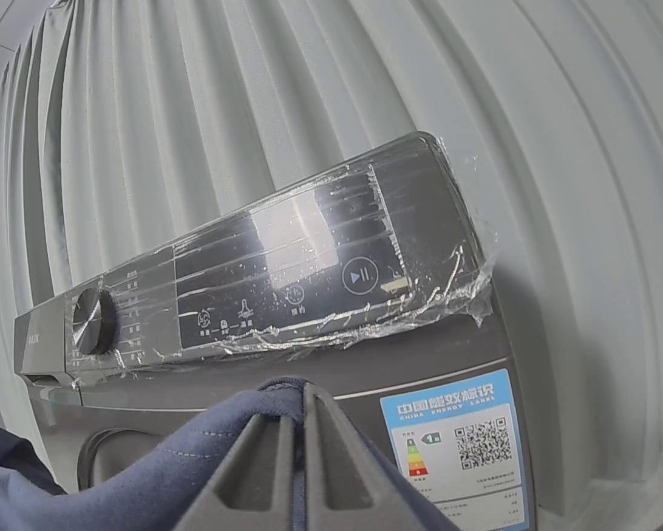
Estimate depth: point (171, 407).
Measured from the camera, point (171, 407) is 214 millimeters away.
farther from camera: point (44, 77) or point (338, 284)?
Depth comparison of point (44, 77) and point (338, 284): the farther is point (44, 77).
Out of point (163, 119) and point (336, 298), which is closer in?
Of point (163, 119) and point (336, 298), the camera is closer to point (336, 298).
From where the camera sits, does point (550, 318) lie nearer than point (336, 342)?
Nope.
